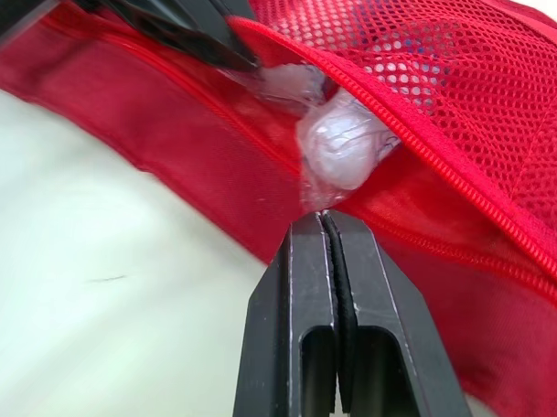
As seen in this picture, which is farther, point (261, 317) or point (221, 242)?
point (221, 242)

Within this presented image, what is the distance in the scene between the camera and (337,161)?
0.099 metres

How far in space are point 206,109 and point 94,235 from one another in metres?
0.059

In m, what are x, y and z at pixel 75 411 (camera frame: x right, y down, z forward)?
(-0.053, 0.053, 0.094)

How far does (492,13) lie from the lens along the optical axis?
133mm

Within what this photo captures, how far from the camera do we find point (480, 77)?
0.119m

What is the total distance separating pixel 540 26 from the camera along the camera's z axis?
0.137 metres

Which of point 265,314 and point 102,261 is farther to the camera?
point 102,261

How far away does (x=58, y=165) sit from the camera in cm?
12.8

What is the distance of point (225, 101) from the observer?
0.132 meters

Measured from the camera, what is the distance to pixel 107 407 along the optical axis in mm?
95

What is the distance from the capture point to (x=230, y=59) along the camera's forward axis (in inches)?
4.60

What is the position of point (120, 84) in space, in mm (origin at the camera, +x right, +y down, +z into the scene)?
(-62, -49, 141)

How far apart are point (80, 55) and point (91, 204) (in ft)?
0.224

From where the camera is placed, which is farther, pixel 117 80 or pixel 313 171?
pixel 117 80

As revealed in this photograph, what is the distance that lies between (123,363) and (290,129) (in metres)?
0.088

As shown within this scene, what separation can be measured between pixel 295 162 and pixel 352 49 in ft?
0.140

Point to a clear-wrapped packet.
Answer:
(343, 141)
